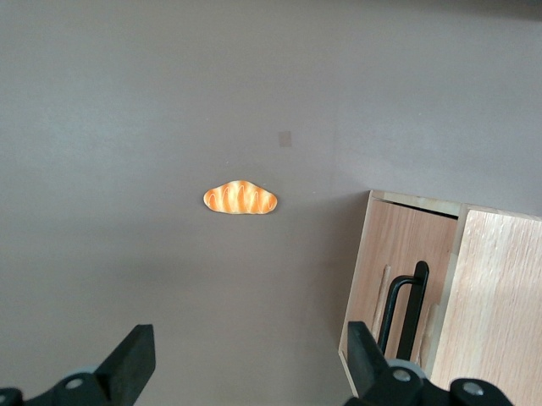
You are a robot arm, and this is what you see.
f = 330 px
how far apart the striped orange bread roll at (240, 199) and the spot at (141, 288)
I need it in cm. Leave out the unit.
27.4
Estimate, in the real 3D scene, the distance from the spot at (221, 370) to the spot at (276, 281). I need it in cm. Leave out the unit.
21.8
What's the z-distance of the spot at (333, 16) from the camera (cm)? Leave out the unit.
60.8
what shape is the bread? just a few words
a rounded, elongated oval
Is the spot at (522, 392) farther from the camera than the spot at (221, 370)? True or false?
false
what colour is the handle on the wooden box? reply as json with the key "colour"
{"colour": "black"}
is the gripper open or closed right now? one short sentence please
the gripper is open, with its two fingers apart.
